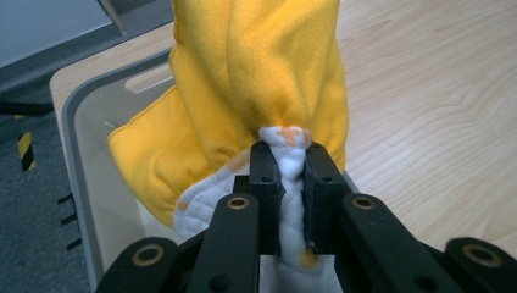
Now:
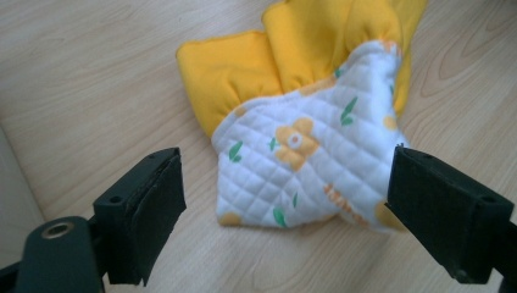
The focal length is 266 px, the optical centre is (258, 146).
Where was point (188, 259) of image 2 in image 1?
hidden
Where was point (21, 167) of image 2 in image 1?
hidden
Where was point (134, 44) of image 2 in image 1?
[346, 78]
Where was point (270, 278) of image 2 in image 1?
hidden
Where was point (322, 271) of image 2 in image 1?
hidden
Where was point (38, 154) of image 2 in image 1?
hidden
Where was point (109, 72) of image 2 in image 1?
hidden
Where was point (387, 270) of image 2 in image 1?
out of view
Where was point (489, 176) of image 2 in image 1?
out of view
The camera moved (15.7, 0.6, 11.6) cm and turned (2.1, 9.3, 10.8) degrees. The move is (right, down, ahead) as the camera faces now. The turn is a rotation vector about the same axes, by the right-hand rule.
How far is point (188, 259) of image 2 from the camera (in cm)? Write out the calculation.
Same point in image 1: hidden, so can't triangulate
Depth by eye ≈ 16.1 cm
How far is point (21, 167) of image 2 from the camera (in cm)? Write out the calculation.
Same point in image 1: hidden, so can't triangulate
Depth by eye ≈ 19.1 cm
